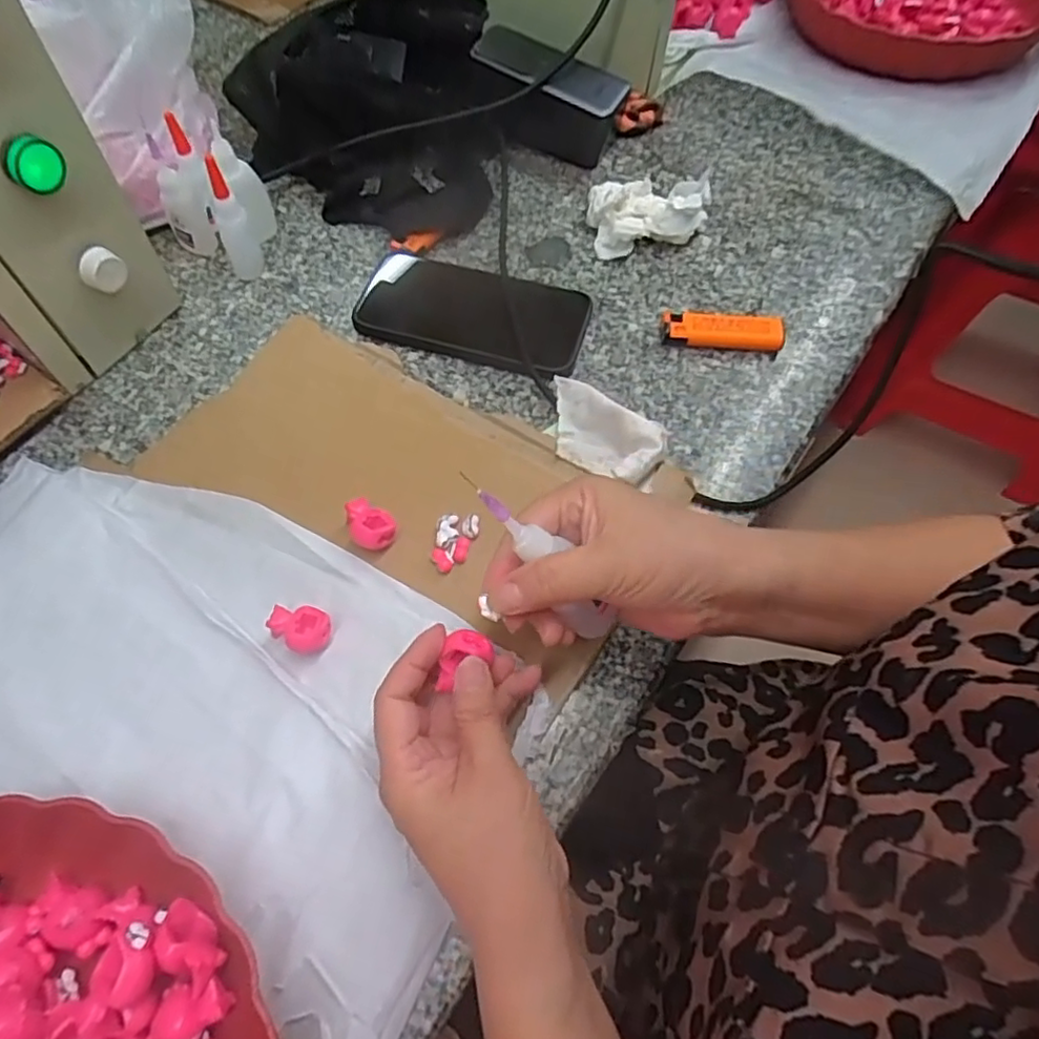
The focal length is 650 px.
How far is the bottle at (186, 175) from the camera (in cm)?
50.1
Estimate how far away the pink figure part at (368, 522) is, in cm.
38.0
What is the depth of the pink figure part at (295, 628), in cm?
34.7
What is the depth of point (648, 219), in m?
0.487
